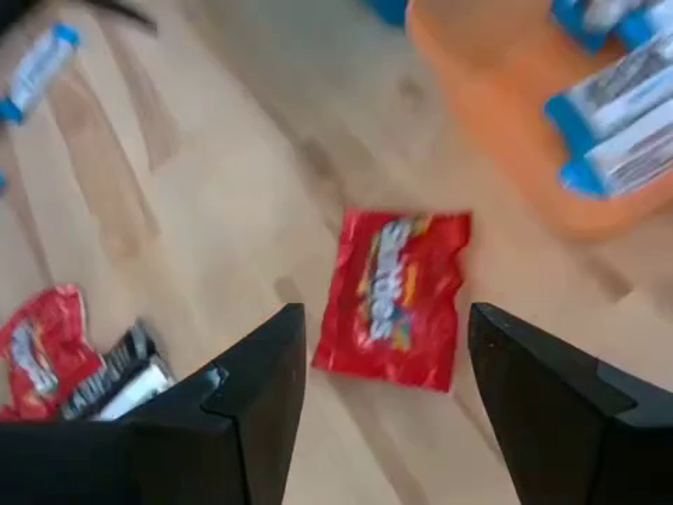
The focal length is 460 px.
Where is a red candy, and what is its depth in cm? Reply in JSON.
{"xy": [389, 324], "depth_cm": 20.5}
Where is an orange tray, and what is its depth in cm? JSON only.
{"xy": [506, 61], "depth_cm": 23.9}
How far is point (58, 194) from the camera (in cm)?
33.4
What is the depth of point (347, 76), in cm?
27.6
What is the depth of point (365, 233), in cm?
23.1
